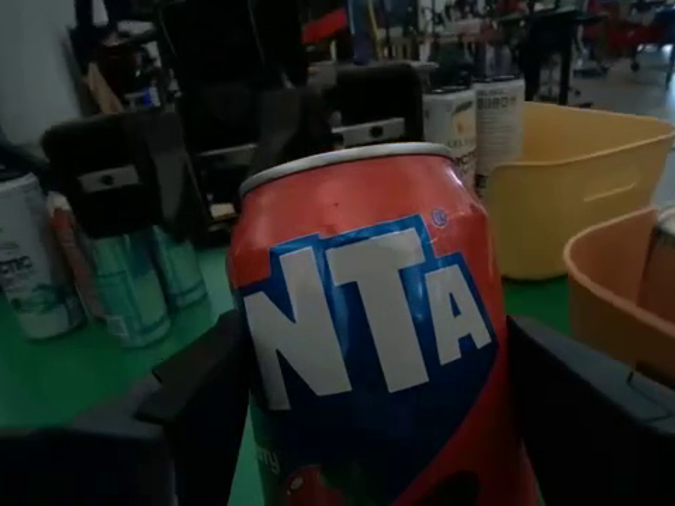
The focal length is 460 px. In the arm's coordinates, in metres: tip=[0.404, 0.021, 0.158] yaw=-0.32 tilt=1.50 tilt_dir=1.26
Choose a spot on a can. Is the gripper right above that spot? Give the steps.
Can: pixel (366, 283)
Going straight down, the gripper lands at: (370, 332)
Error right in the image ≈ 0.000 m
Error up in the image ≈ -0.019 m (measured parallel to the ground, though from here the point appears above the landing spot)
Image right, in the arm's axes = (cos(yaw), sin(yaw)) = (cos(-0.32), sin(-0.32)) = (0.949, -0.315)
Image up, in the arm's axes = (-sin(yaw), cos(yaw)) = (0.315, 0.949)
Move = error right × image right + error up × image up = 0.000 × (0.949, -0.315) + (-0.019) × (0.315, 0.949) = (-0.006, -0.018) m
Goal = tip + move = (0.404, 0.021) + (-0.006, -0.018) = (0.398, 0.003) m
Length of the move = √((-0.006)² + (-0.018)²) = 0.019 m
Lined up (within 0.02 m)? 0.019 < 0.02, so yes
